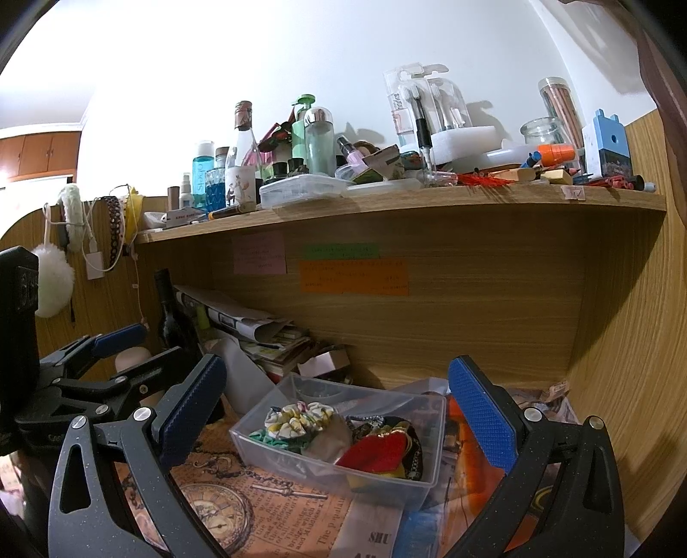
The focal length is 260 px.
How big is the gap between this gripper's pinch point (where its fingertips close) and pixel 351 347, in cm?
38.5

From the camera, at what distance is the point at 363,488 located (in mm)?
232

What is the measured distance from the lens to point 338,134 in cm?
43.2

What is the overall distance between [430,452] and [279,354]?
11.50 inches

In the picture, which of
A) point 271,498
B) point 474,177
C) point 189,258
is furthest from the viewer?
point 189,258

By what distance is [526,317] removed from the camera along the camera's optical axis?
352 millimetres

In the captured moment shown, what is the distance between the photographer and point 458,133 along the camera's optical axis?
19.9cm

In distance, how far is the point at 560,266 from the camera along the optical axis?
0.309 meters

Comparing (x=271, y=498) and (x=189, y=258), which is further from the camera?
(x=189, y=258)

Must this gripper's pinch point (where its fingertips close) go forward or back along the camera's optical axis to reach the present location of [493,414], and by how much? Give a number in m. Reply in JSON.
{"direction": "back", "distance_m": 0.060}

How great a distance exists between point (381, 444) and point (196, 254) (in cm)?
55.3

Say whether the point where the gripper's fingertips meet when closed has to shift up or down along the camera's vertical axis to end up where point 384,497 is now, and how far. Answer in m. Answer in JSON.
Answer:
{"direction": "down", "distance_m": 0.205}

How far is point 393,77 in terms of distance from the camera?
1.031 feet

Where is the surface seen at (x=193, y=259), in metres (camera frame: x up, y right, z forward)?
(0.058, -0.339, 0.562)

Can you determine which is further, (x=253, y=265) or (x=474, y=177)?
(x=253, y=265)

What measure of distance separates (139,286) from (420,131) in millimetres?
536

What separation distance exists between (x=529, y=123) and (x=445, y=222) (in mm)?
206

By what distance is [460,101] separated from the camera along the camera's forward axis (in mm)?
294

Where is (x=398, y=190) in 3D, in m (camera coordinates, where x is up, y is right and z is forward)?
(0.075, 0.049, 0.199)

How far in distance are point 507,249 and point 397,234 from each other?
0.601 feet

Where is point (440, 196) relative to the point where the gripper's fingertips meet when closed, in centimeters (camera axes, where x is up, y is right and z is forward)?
(10.4, 7.9, 5.6)

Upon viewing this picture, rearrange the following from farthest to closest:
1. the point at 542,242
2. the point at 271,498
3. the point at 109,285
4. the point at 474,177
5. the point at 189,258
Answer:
the point at 189,258 > the point at 109,285 > the point at 542,242 > the point at 271,498 > the point at 474,177

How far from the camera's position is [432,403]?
0.383 meters

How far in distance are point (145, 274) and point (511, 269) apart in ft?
2.187

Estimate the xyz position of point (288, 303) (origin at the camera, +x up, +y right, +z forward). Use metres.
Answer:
(-0.040, -0.100, 0.542)

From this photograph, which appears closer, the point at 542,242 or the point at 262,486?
the point at 262,486

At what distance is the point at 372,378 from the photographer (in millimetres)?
498
